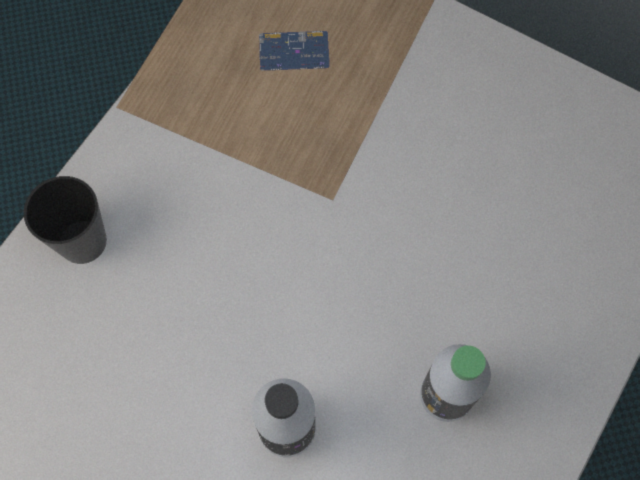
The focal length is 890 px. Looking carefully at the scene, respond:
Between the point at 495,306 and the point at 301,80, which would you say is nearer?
the point at 495,306

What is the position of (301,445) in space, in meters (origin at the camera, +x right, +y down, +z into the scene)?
(-0.018, 0.203, 0.880)

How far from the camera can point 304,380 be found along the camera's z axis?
956mm

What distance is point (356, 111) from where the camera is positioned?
3.525 feet

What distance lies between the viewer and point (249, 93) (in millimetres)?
1083

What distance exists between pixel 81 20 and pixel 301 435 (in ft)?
4.71

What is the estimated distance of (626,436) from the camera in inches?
65.18

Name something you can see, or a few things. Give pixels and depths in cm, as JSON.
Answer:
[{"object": "bottle", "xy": [455, 382], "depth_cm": 82.5}]

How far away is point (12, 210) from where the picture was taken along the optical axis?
5.971 ft

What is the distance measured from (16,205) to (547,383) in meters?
1.25

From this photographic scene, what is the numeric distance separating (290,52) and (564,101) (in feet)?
1.12

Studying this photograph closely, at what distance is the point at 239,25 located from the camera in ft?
3.67

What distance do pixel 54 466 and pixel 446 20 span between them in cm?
70.1

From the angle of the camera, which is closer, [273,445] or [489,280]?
[273,445]

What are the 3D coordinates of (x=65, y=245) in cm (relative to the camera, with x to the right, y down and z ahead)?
(-26.4, 0.6, 92.2)

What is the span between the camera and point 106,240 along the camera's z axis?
101.2 centimetres

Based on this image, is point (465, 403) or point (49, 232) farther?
point (49, 232)

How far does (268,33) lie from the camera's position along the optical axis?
1.11m
